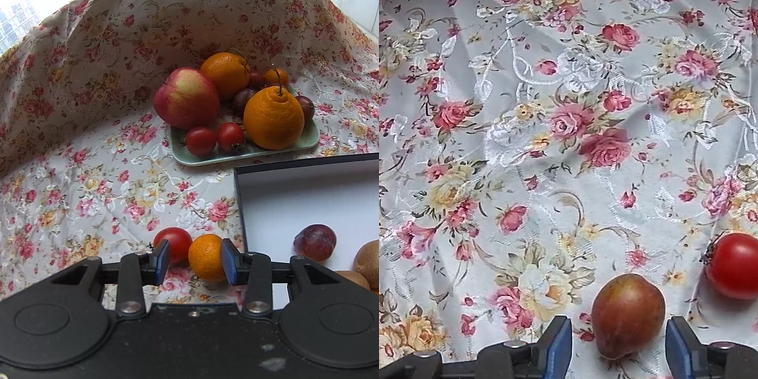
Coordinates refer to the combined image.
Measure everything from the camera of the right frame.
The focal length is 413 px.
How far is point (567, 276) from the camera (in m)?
0.224
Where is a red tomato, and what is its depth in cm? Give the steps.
Position in the image: (742, 263)
Edges: (739, 232), (739, 300)
Span in pixels = 300 − 232 = 68 px
True span ≈ 3.5 cm
Depth = focal length × true span ÷ span in pixels = 413 × 3.5 ÷ 68 = 21.3 cm
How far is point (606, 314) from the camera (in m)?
0.192
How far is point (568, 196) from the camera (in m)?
0.235
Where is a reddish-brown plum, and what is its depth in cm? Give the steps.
Position in the image: (627, 314)
Edges: (593, 330), (663, 297)
Span in pixels = √((663 − 593)² + (330 − 297)²) = 77 px
True span ≈ 3.8 cm
Depth = focal length × true span ÷ span in pixels = 413 × 3.8 ÷ 77 = 20.4 cm
